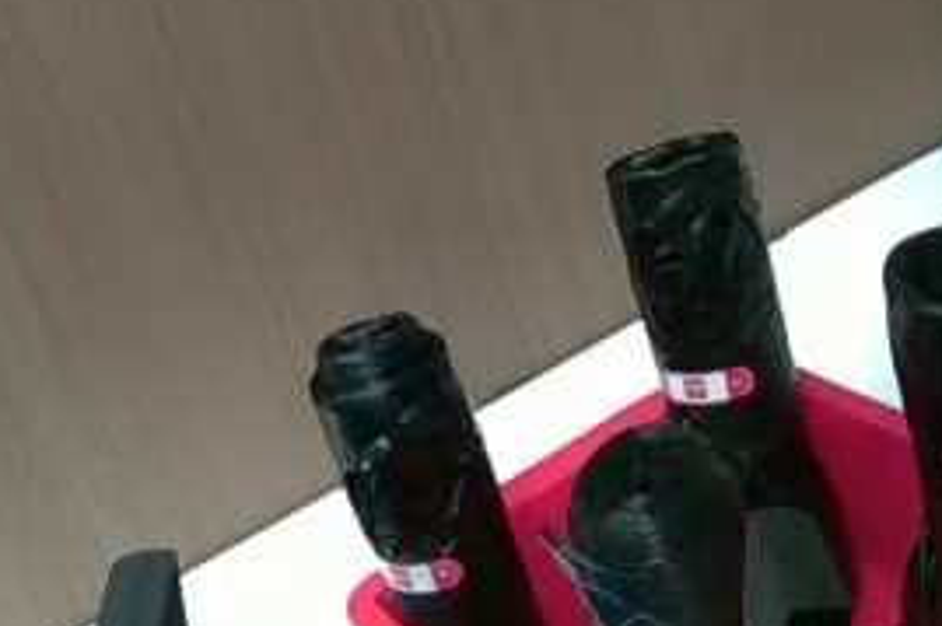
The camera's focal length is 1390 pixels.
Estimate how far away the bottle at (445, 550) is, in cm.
40.6
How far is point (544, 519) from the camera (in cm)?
46.0
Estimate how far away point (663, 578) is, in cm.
28.0
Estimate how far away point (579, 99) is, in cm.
64.8
